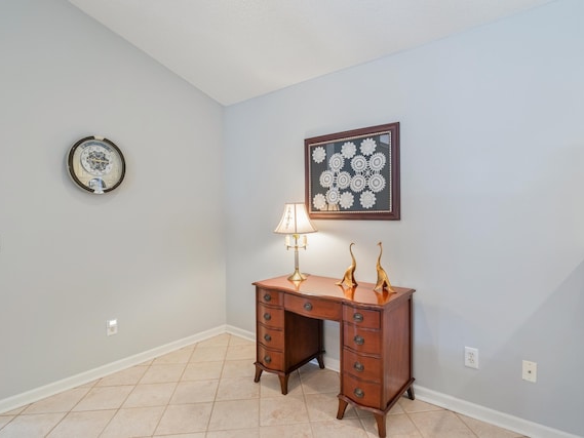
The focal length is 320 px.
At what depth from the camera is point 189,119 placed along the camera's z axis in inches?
122

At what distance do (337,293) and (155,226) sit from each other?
5.74 ft

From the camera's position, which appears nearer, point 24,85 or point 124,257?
point 24,85

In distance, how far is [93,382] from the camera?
2443 millimetres

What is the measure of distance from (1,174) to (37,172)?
18 cm

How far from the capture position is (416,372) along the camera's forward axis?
2.10 m

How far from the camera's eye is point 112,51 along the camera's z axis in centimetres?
260

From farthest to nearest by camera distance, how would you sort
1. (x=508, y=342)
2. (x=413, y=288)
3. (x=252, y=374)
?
(x=252, y=374)
(x=413, y=288)
(x=508, y=342)

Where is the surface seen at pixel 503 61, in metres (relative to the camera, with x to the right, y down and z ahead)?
(1.17, -0.88, 1.76)

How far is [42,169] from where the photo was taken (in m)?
2.26

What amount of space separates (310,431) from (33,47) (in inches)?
118

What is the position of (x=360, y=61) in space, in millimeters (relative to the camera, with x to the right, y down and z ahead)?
(493, -1127, 2292)

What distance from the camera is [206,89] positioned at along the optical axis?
3.16 meters

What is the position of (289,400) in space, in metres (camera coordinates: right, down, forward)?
(-0.01, 1.19, 2.11)

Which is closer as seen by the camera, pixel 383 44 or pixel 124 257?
pixel 383 44

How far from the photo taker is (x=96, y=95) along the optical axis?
2515 mm

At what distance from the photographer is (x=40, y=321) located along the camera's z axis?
2260mm

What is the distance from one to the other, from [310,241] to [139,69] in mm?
2047

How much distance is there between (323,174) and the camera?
2.53 metres

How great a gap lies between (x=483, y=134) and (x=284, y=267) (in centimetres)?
181

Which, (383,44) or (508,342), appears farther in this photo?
(383,44)

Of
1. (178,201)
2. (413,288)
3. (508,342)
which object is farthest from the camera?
(178,201)

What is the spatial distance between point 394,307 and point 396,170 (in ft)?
2.92
